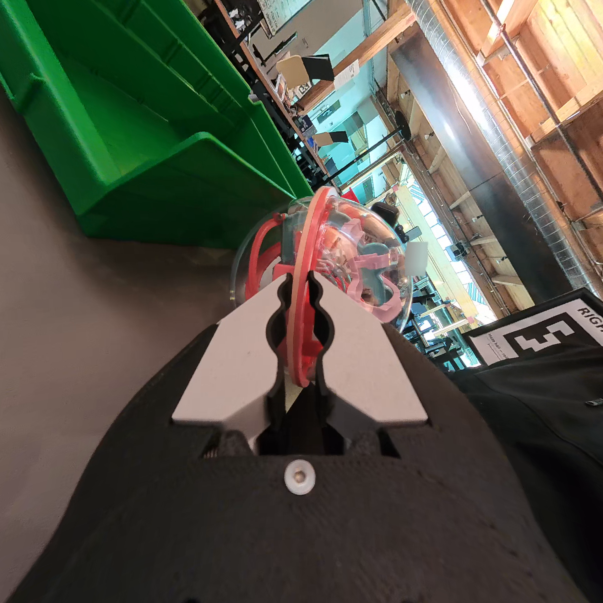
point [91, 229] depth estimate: 15 centimetres.
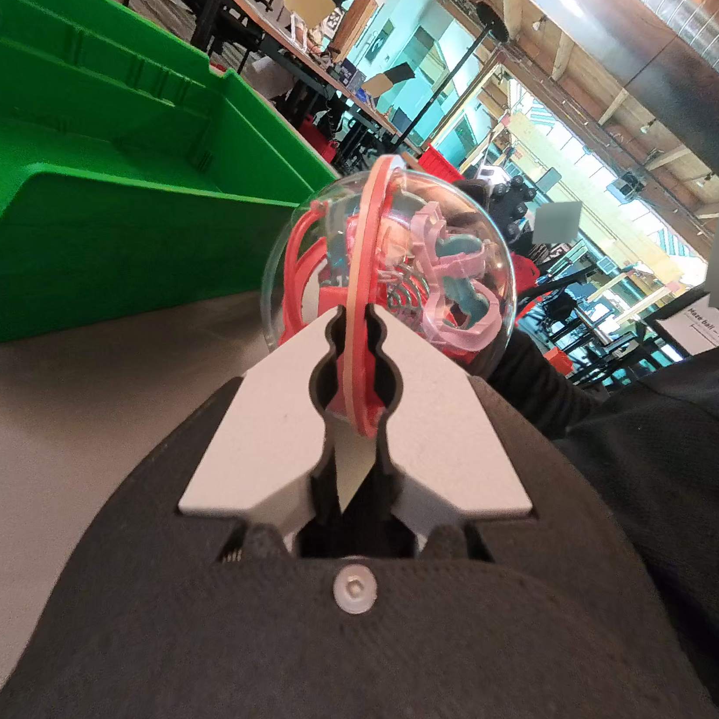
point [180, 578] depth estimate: 5 centimetres.
